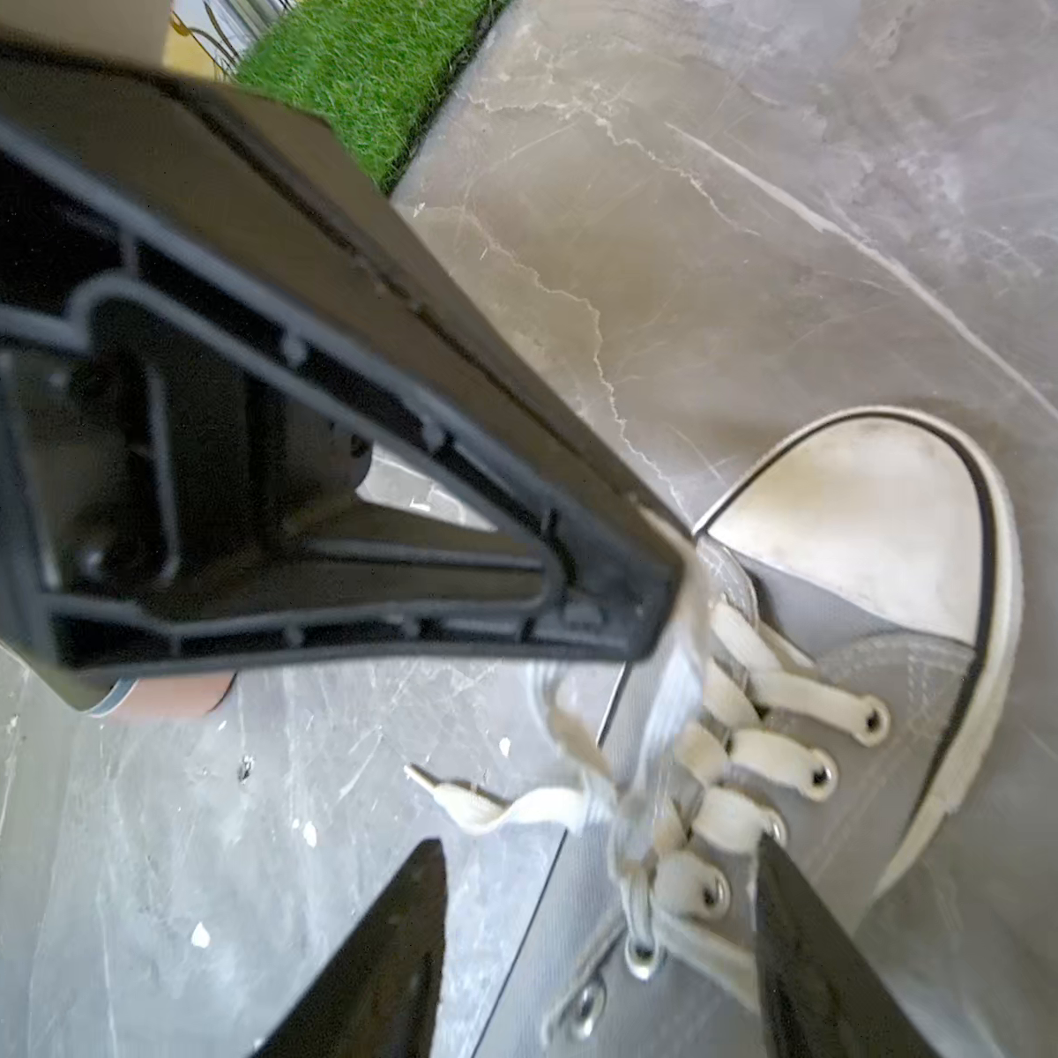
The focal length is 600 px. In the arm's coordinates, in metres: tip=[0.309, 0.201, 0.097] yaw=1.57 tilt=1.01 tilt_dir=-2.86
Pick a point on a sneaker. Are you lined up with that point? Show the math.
Sneaker: pixel (836, 663)
Spot straight below the gripper: (661, 871)
Error right in the image ≈ 0.041 m
Error up in the image ≈ 0.040 m
Image right, in the arm's axes = (cos(yaw), sin(yaw)) = (cos(1.57), sin(1.57)) = (0.001, 1.000)
Image up, in the arm's axes = (-sin(yaw), cos(yaw)) = (-1.000, 0.001)
Move = error right × image right + error up × image up = 0.041 × (0.001, 1.000) + 0.040 × (-1.000, 0.001) = (-0.040, 0.041) m
Goal = tip + move = (0.309, 0.201) + (-0.040, 0.041) = (0.269, 0.242) m
Length of the move = √((-0.040)² + 0.041²) = 0.057 m
Lined up (within 0.02 m)? 0.057 ≥ 0.02, so no
